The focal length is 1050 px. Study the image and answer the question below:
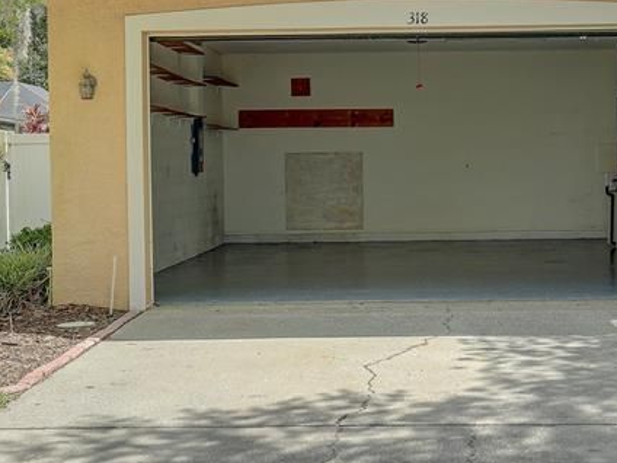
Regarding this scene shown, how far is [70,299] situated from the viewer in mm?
10333

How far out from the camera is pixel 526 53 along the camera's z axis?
18.2 m

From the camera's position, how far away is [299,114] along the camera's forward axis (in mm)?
18704

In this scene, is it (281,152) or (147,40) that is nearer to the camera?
(147,40)

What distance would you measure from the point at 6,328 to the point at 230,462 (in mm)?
4511

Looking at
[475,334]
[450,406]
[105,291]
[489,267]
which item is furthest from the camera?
[489,267]

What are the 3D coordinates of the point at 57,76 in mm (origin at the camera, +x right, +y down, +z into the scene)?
(-2337, -1461, 10111)

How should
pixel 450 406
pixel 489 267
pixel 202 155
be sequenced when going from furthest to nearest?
pixel 202 155 → pixel 489 267 → pixel 450 406

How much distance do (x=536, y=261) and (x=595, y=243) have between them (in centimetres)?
307

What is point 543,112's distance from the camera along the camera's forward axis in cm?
1838

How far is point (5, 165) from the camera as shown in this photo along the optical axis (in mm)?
13544

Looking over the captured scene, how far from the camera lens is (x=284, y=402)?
6595 mm

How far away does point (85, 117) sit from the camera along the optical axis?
1012cm

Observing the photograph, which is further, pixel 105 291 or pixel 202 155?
pixel 202 155

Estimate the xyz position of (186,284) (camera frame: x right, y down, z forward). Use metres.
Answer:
(-1.41, 0.62, 12.64)

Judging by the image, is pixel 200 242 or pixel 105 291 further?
pixel 200 242

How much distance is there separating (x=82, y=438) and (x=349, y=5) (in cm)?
536

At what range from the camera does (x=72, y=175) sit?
1020cm

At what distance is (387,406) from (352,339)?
227 centimetres

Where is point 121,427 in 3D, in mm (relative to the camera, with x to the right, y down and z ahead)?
(-1052, 1110, 6177)

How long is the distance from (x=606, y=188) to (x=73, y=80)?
32.6 feet

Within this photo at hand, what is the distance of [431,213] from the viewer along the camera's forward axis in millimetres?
18702

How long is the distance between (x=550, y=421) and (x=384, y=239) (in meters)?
12.9
